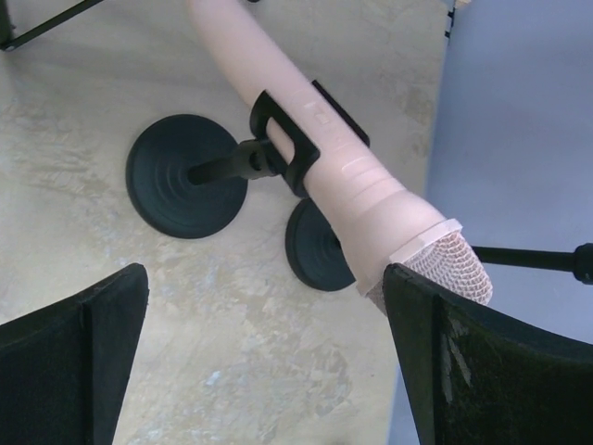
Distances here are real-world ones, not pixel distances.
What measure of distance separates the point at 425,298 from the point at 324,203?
7.3 cm

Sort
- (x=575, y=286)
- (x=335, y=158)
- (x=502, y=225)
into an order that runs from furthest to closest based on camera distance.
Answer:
(x=502, y=225) > (x=575, y=286) > (x=335, y=158)

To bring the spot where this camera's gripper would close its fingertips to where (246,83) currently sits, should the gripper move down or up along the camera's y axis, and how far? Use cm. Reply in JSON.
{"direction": "up", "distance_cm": 8.5}

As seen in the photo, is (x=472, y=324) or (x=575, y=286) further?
(x=575, y=286)

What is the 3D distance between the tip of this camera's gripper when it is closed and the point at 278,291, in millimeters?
278

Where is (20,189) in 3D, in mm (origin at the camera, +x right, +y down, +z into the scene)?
(-214, -26, 297)

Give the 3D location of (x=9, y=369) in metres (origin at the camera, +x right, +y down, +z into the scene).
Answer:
(-0.051, 0.026, 0.067)

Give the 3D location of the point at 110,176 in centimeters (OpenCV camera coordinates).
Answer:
(-15.8, -3.9, 33.2)

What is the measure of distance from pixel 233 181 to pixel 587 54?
0.403 m

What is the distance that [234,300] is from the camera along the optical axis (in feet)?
1.297

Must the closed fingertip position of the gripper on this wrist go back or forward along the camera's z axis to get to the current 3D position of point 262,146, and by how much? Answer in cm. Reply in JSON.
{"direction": "forward", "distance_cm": 5.1}

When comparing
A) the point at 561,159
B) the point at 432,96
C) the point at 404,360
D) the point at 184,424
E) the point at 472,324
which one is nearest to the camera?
the point at 472,324

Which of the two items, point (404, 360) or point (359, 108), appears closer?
point (404, 360)

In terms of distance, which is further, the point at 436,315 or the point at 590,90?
the point at 590,90

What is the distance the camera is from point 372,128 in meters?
0.487

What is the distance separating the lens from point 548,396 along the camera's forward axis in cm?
6.4

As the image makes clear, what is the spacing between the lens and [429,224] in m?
0.161

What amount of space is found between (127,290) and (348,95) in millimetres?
397

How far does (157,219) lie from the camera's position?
0.341m

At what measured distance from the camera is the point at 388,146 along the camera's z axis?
0.502m

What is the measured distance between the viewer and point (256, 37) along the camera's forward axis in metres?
0.202

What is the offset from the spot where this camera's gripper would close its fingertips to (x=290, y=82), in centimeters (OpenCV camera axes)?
(0.9, -8.3, 4.0)

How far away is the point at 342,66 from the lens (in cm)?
46.2

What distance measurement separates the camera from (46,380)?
0.078 m

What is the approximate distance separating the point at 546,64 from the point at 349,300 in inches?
14.04

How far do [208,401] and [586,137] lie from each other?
46.7 cm

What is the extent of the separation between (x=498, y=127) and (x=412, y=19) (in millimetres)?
173
